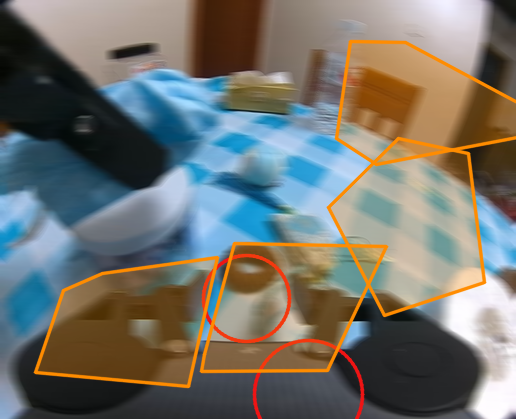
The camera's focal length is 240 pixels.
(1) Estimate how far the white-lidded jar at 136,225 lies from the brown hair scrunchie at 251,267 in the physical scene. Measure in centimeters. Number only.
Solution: 10.3
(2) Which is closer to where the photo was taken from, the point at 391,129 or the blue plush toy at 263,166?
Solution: blue plush toy at 263,166
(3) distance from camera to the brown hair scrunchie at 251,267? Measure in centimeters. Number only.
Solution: 19.9
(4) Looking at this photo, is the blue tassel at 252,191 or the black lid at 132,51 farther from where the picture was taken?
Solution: black lid
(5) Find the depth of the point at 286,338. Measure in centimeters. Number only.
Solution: 16.2
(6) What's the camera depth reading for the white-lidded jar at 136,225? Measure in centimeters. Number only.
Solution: 13.1
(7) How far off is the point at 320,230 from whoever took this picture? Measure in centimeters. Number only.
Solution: 21.4
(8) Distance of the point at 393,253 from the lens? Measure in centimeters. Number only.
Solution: 22.7
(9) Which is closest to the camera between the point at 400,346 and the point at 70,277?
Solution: point at 400,346
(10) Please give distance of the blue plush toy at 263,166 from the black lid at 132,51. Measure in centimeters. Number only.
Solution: 35.3
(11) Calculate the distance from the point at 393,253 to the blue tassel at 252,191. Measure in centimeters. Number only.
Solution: 17.3
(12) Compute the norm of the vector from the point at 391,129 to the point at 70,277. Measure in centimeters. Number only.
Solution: 212.2
